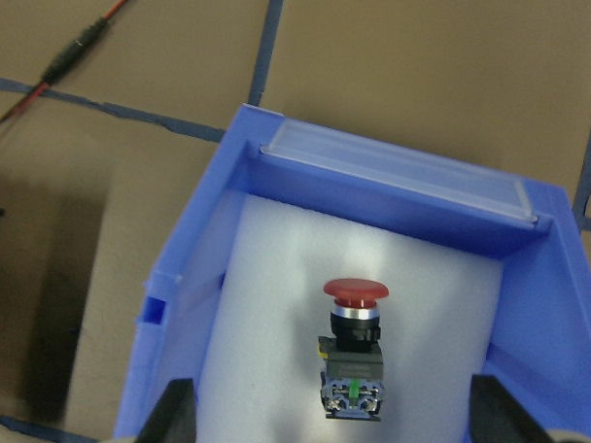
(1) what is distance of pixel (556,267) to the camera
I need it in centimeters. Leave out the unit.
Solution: 23.2
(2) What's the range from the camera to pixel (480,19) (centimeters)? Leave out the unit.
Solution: 31.6
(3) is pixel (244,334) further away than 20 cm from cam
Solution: yes
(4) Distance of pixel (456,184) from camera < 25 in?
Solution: yes
